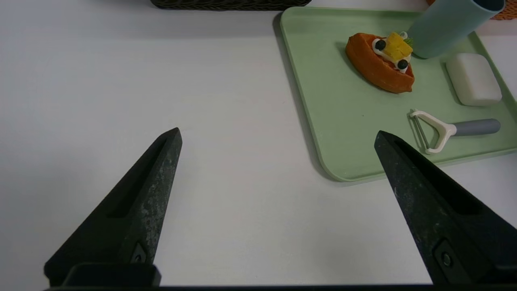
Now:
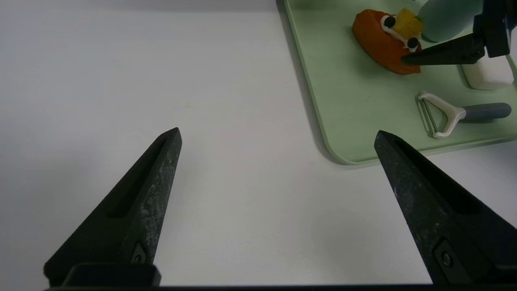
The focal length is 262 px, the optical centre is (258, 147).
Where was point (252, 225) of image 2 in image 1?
[250, 241]
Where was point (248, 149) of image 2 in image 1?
[246, 167]
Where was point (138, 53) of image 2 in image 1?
[143, 77]
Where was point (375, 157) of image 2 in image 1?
[368, 172]
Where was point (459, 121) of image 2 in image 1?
[450, 137]
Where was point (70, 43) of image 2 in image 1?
[81, 70]
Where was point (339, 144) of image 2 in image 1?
[333, 161]
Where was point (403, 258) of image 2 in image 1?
[397, 271]
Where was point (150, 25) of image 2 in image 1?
[154, 51]
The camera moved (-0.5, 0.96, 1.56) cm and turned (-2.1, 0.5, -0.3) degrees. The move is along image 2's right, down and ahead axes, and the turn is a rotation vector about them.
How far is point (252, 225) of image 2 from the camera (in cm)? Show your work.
In image 1: (250, 241)
Lens distortion: small
Corrected for the turn = (250, 241) rotated by (2.1, -0.5, 0.3) degrees = (247, 230)
Disparity in x = 247 − 252 = -5 px, too small to triangulate
Estimated depth ≈ 25.4 cm
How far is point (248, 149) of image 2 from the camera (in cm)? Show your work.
In image 1: (246, 167)
Lens distortion: small
Corrected for the turn = (246, 167) rotated by (2.1, -0.5, 0.3) degrees = (244, 157)
Disparity in y = 157 − 149 = 8 px, too small to triangulate
Estimated depth ≈ 27.9 cm
